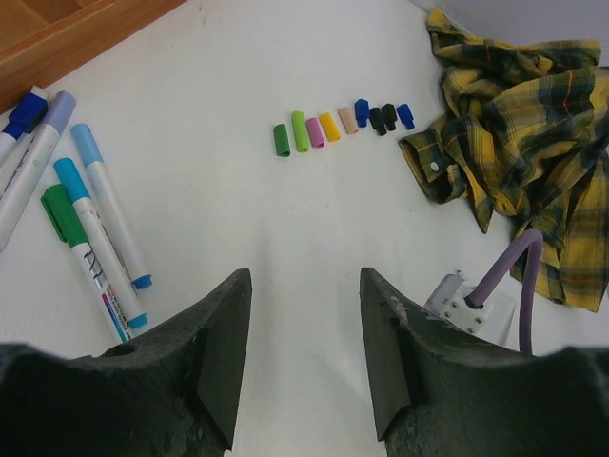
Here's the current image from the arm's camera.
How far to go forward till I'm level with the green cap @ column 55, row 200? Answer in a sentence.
Only counting the approach direction, the green cap @ column 55, row 200 is forward of the fingertip plane by 8.2 cm.
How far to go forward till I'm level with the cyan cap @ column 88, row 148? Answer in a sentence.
Only counting the approach direction, the cyan cap @ column 88, row 148 is forward of the fingertip plane by 12.3 cm.
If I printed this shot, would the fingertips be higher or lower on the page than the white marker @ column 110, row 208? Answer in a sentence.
In the shot, the fingertips appear lower than the white marker @ column 110, row 208.
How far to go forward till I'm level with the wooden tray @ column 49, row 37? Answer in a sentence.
Only counting the approach direction, the wooden tray is forward of the fingertip plane by 15.3 cm.
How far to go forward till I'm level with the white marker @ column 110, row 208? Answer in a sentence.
Only counting the approach direction, the white marker @ column 110, row 208 is forward of the fingertip plane by 8.9 cm.
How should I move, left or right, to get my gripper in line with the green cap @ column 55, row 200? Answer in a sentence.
To line up with the green cap @ column 55, row 200, the gripper must shift left.
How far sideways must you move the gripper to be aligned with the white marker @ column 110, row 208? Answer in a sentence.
The TCP must translate sideways to align with the white marker @ column 110, row 208, by 13.1 cm to the left.
